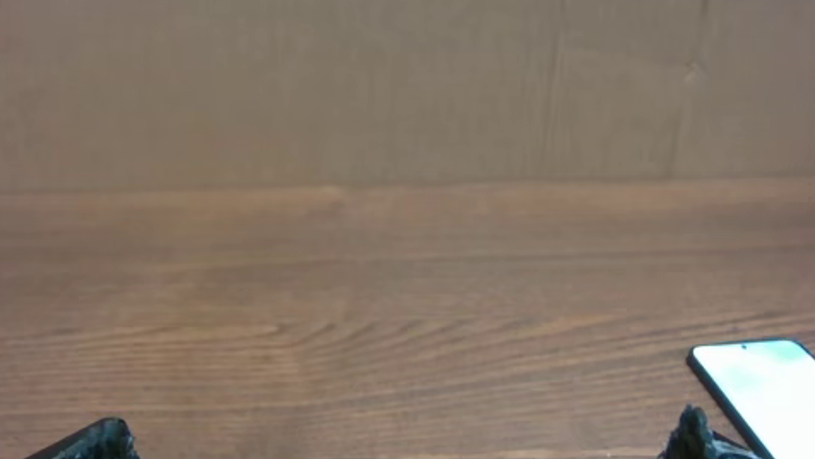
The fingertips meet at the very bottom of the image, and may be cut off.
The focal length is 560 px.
left or right from the jaws to the phone: Right
